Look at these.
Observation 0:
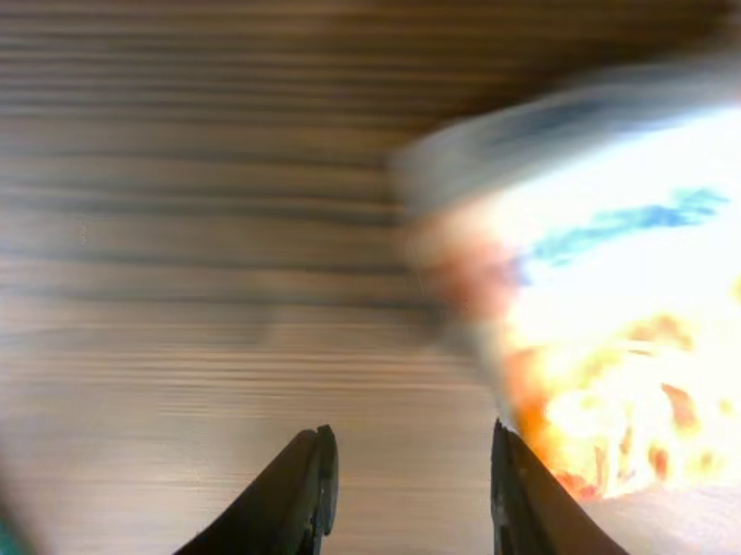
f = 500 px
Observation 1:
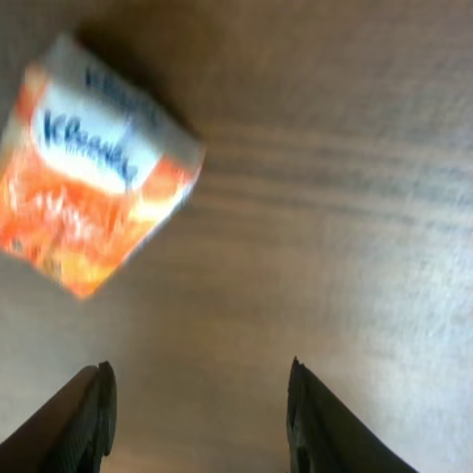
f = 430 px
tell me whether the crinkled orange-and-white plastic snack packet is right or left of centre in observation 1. left
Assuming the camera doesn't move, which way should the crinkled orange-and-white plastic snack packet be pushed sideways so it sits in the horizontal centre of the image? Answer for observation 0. left
